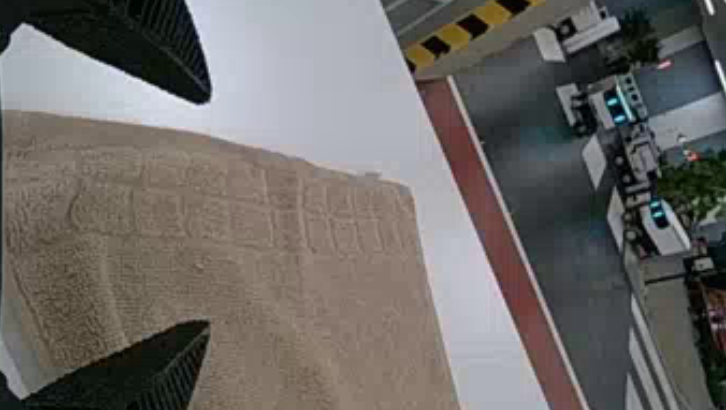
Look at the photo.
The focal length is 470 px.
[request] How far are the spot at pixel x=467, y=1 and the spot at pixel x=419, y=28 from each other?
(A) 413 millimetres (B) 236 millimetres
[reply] (B)
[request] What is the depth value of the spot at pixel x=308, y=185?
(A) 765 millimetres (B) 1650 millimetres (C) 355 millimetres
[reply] (C)
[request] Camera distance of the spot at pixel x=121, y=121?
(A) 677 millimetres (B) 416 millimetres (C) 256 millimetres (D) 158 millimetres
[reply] (C)
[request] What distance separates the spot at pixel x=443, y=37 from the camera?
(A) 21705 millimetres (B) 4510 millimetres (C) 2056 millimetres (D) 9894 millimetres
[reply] (C)
